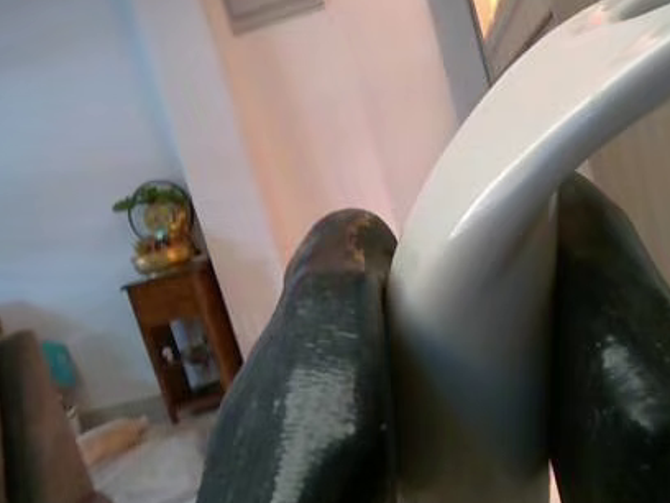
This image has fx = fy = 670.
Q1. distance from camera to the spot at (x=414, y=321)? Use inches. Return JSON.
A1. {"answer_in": 2.7}

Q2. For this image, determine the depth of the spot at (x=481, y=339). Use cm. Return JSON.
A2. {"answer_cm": 6.7}

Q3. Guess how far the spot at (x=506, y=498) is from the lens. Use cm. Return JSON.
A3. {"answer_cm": 7.7}

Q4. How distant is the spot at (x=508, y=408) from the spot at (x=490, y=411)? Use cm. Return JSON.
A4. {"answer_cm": 0.2}

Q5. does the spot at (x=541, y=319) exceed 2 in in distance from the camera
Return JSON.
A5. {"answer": true}

